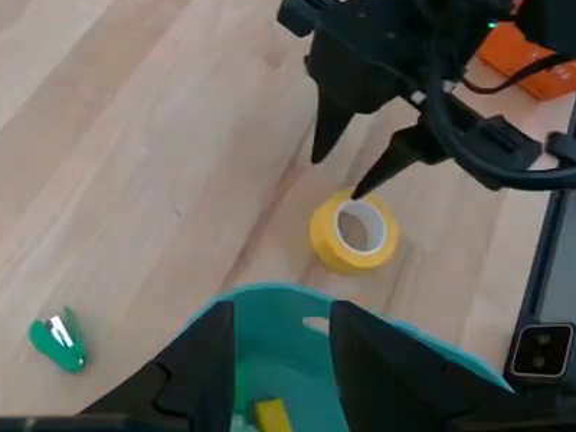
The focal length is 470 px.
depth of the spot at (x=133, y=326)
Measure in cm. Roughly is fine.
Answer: approx. 30 centimetres
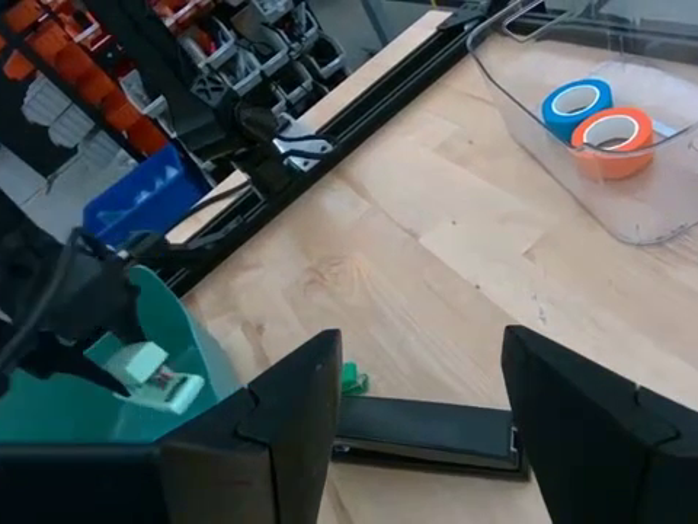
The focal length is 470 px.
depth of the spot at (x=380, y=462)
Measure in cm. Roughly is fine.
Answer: approx. 34 centimetres
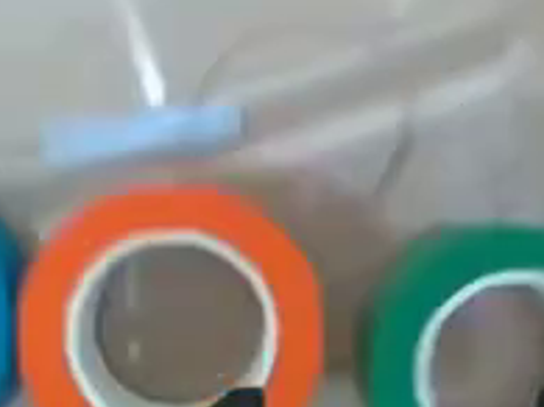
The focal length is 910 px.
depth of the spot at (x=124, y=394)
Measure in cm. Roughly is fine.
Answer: approx. 20 centimetres
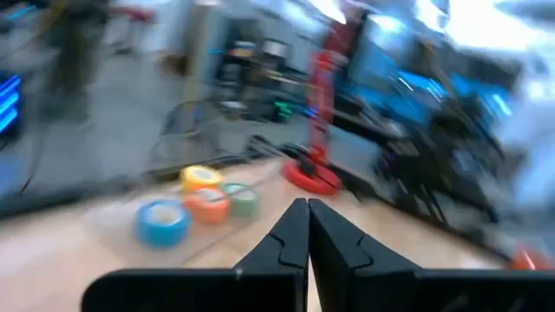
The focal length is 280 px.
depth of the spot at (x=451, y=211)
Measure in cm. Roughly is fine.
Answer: approx. 71 centimetres
